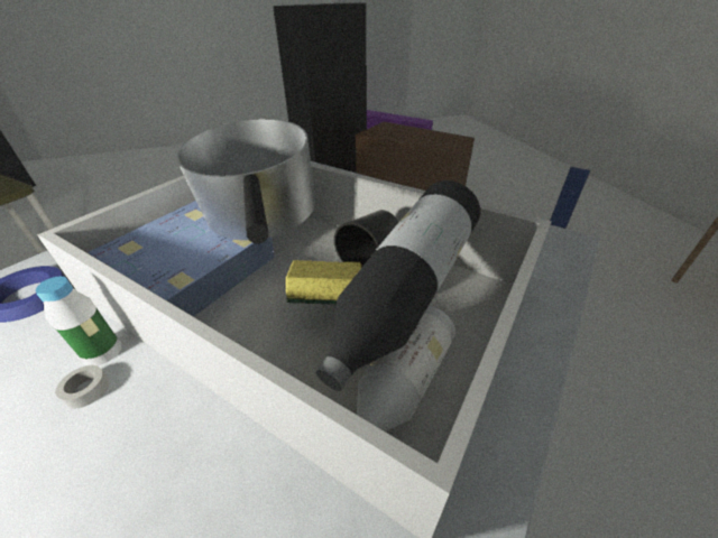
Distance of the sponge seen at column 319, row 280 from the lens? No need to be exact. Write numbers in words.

forty-four centimetres

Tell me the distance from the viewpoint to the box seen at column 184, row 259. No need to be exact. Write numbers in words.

fifty-two centimetres

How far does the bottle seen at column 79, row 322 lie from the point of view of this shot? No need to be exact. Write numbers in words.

forty-one centimetres

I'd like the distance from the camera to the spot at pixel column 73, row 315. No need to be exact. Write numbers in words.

forty centimetres

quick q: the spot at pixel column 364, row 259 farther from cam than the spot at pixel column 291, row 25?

no

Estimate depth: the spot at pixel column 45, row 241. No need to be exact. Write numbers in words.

forty-seven centimetres

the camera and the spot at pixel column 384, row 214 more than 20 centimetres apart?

yes

